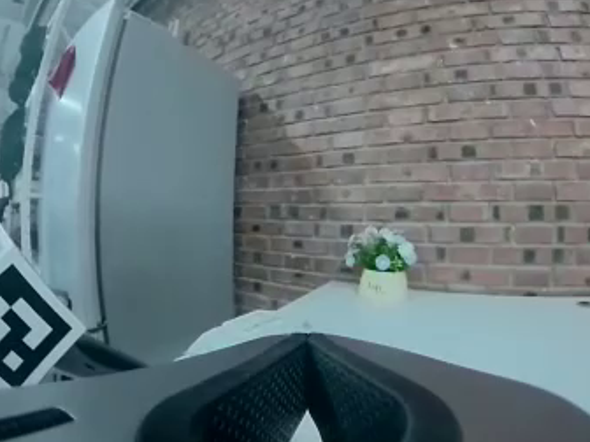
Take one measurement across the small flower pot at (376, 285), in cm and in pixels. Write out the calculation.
Physical size: about 11.4 cm
Edges: (361, 285), (406, 288)
Apparent size = sqrt((406 - 361)^2 + (288 - 285)^2) = 45 px
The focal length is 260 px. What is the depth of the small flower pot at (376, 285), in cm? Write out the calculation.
Depth = focal length * physical size / apparent size = 260 * 11.4 / 45 = 65.9 cm
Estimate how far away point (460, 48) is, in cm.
67.0
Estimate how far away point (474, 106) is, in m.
0.659
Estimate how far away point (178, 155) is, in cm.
70.2
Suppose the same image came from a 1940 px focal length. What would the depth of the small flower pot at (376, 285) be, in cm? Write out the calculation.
Depth = focal length * physical size / apparent size = 1940 * 11.4 / 45 = 491.5 cm
